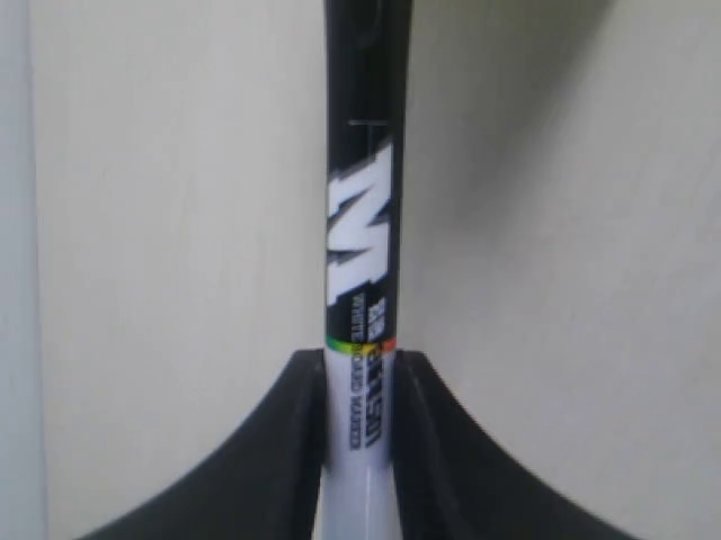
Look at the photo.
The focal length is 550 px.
Estimate the camera's range to the marker at (363, 225).
(1) 9.0 cm
(2) 4.6 cm

1

Estimate the camera's range to the spot at pixel (421, 416).
(1) 8.8 cm
(2) 18.5 cm

1

Estimate the camera's range to the spot at pixel (410, 168).
(1) 15.0 cm
(2) 7.6 cm
(3) 29.3 cm
(4) 3.9 cm

1

Estimate the camera's range to the spot at pixel (466, 46).
(1) 8.2 cm
(2) 13.2 cm
(3) 21.3 cm
(4) 34.3 cm

2

Estimate the camera's range to the spot at pixel (713, 242).
(1) 21.7 cm
(2) 10.5 cm

2

Estimate the camera's range to the spot at pixel (201, 407).
(1) 8.7 cm
(2) 14.7 cm
(3) 24.9 cm

3

